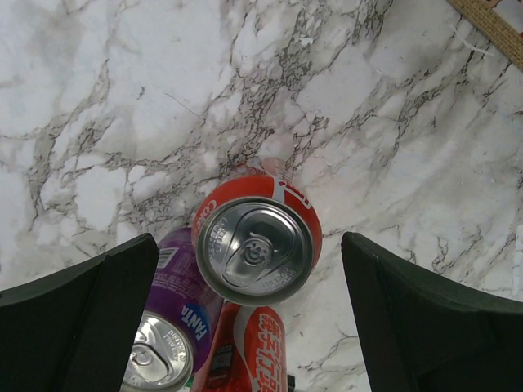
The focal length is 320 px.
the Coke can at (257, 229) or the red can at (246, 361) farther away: The red can.
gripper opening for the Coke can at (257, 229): 6.0cm.
